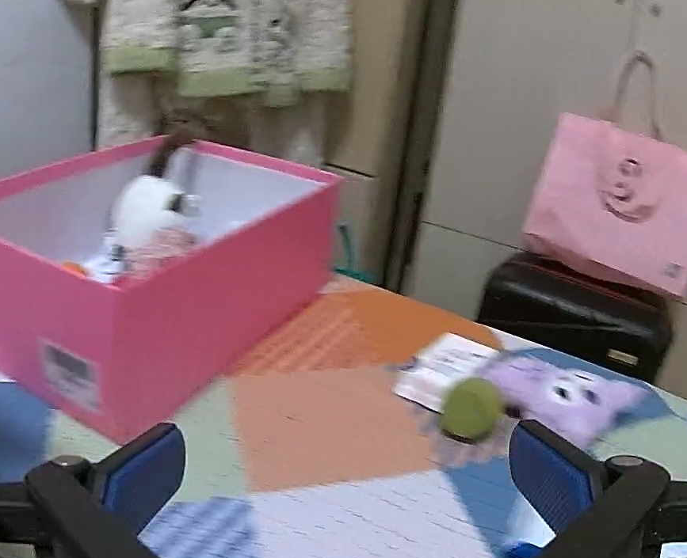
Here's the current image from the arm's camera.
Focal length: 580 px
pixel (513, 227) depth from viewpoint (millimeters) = 1168
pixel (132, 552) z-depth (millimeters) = 63
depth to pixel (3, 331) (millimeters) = 343
